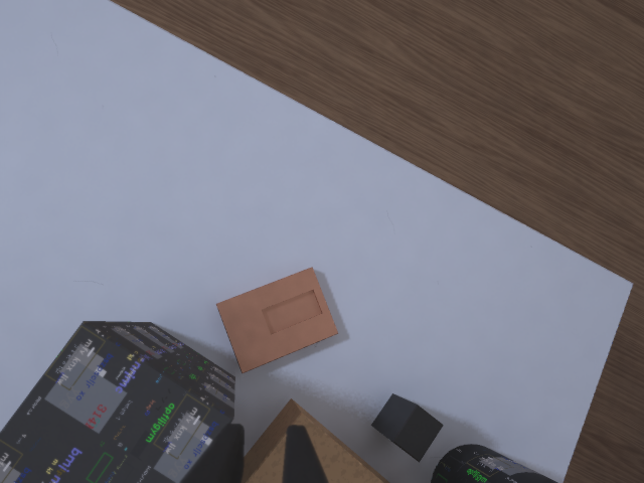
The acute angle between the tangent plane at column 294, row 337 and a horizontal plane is 0°.
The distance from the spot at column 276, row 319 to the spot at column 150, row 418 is 18.3 cm.
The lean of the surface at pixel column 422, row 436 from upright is 90°.
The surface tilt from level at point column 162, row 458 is 0°.
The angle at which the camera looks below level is 77°.
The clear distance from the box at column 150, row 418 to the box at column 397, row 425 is 10.8 cm.
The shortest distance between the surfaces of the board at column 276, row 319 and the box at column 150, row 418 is 0.5 cm.
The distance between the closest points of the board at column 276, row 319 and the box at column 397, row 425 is 6.3 cm.
